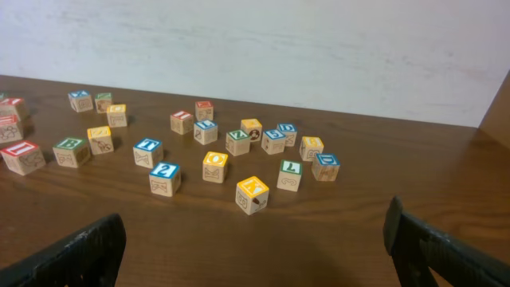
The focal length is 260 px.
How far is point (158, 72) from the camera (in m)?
0.591
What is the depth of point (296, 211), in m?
0.331
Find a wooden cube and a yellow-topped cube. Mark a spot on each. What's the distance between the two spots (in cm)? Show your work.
Wooden cube: pixel (24, 158), depth ≈ 32.8 cm
Yellow-topped cube: pixel (252, 190), depth ≈ 31.0 cm
Offset across the image ≈ 29.4 cm
Depth offset = 32.8 − 31.0 = 1.8 cm
Straight-line distance = √(offset across the image² + depth offset²) = √(29.4² + 1.8²) = 29.5 cm
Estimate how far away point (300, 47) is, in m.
0.553
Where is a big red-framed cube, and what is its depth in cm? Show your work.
Position in the image: (181, 119)
Edges: (182, 111), (182, 134)
Size in pixels = 134 − 111 = 23 px
Real size ≈ 4.2 cm
Distance from the camera = focal length × real size ÷ size in pixels = 260 × 4.2 ÷ 23 = 47.5 cm
